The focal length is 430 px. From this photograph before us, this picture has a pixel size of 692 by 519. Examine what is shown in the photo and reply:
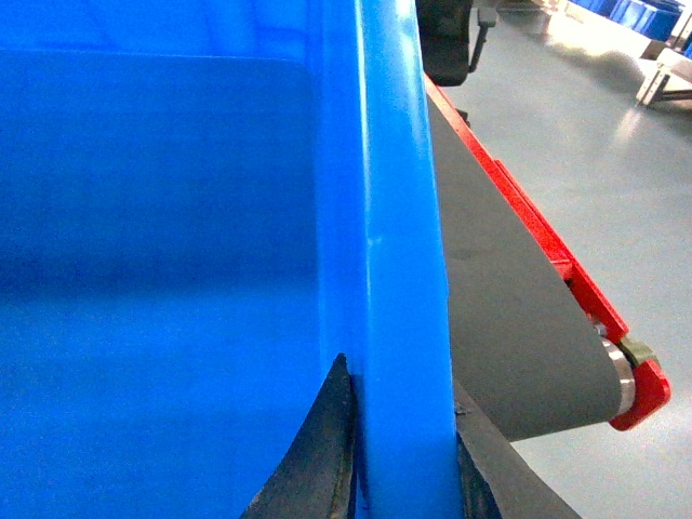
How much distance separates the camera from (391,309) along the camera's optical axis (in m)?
0.076

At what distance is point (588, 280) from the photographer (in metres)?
0.477

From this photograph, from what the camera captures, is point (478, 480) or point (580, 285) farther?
point (580, 285)

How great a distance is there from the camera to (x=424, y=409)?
72 mm

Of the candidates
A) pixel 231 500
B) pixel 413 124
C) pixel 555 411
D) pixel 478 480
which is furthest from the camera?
pixel 555 411

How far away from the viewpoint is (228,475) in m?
0.202

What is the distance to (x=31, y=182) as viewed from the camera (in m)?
0.241

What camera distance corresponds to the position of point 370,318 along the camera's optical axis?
76 mm

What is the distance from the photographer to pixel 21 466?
19.8 cm

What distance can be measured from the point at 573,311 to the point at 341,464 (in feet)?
1.550

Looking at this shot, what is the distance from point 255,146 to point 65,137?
109 millimetres

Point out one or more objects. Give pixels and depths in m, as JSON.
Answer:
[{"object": "grey conveyor belt", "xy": [509, 325], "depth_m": 0.450}]

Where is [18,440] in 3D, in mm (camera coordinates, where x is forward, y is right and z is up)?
(201, -158, -81)

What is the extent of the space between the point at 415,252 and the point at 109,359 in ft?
0.641

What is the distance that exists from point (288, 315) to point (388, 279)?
6.25 inches

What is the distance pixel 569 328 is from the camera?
454mm

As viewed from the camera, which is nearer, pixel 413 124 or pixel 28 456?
pixel 413 124

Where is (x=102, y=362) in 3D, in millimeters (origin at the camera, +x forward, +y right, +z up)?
(213, -125, -47)
